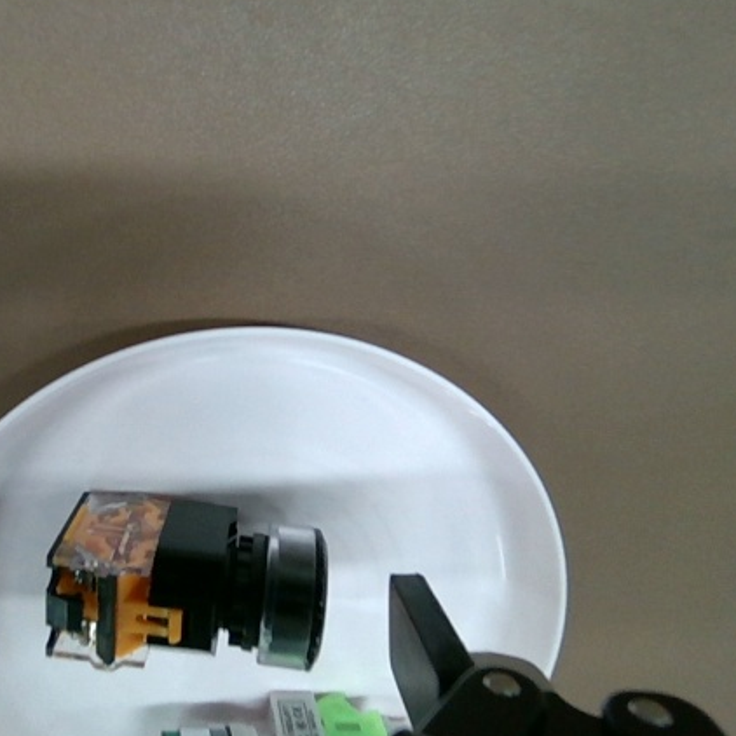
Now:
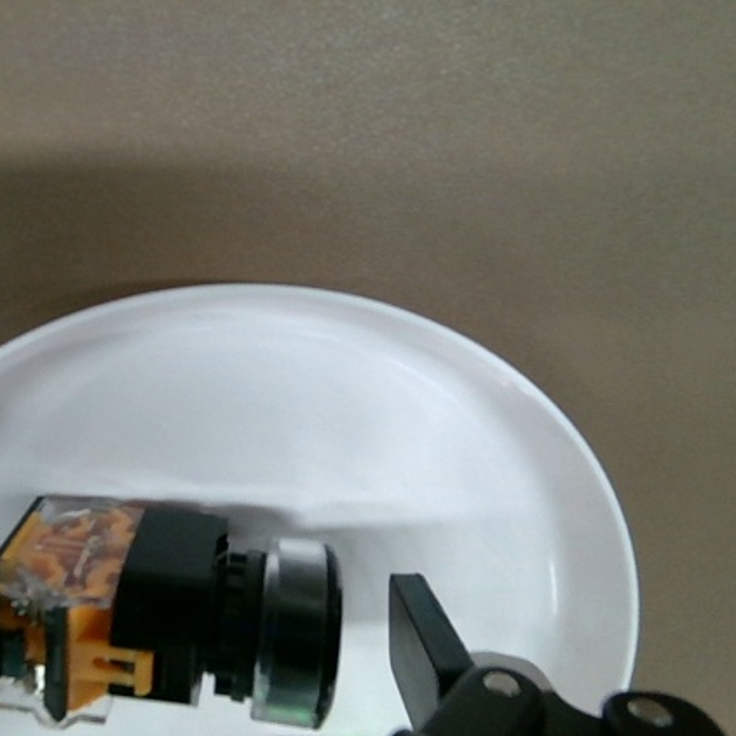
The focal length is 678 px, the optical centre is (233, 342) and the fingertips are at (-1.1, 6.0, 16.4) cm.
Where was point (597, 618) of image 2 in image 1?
[535, 592]
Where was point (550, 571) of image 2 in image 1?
[498, 549]
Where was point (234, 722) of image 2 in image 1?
[242, 677]
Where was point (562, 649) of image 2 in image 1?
[510, 613]
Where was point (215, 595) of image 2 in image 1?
[229, 567]
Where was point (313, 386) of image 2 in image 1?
[303, 400]
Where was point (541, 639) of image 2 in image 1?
[493, 604]
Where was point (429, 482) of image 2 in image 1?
[397, 474]
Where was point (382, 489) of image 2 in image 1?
[358, 480]
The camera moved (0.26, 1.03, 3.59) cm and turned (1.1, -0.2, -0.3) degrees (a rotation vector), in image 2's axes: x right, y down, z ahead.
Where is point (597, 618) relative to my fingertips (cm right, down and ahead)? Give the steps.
Same point in image 1: (535, 592)
Lens distortion: small
Without the rotation = (535, 592) rotated by (-1.1, 0.2, 0.3) degrees = (539, 609)
Disparity in x = 539 - 597 = -58 px
Pixels from centre = 539 - 233 = 306 px
Depth = (focal length * move right - pixels from centre * move ahead) / disparity = (678 * 0.26 - 306 * 3.59) / (-58) = (176.28 - 1098.54) / (-58) = -922.26 / (-58) = 15.9 cm
Right of the camera = (x - centre x) * depth / focal length = (597 - 233) * 15.9 / 678 = 8.5 cm
Down from the camera = (y - centre y) * depth / focal length = (618 - 342) * 15.9 / 678 = 6.5 cm
From the fingertips = (right, down, depth) - fingertips = (8.5, 6.5, 15.9) - (-1.1, 6.0, 16.4) = (9.6, 0.5, -0.5) cm
If I closed now, would that point be between the fingertips? no
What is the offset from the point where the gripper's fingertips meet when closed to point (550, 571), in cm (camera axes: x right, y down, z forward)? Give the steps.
Same point in image 1: (498, 549)
Lens distortion: small
Without the rotation = (498, 549) rotated by (-1.1, 0.2, 0.3) degrees = (501, 565)
Disparity in x = 501 - 550 = -49 px
Pixels from centre = 501 - 233 = 268 px
Depth = (focal length * move right - pixels from centre * move ahead) / disparity = (678 * 0.26 - 268 * 3.59) / (-49) = (176.28 - 962.12) / (-49) = -785.84 / (-49) = 16.0 cm
Right of the camera: about 7.6 cm
Down from the camera: about 5.5 cm
From the fingertips = (right, down, depth) - fingertips = (7.6, 5.5, 16.0) - (-1.1, 6.0, 16.4) = (8.7, -0.5, -0.4) cm
If I closed now, would that point be between the fingertips? no
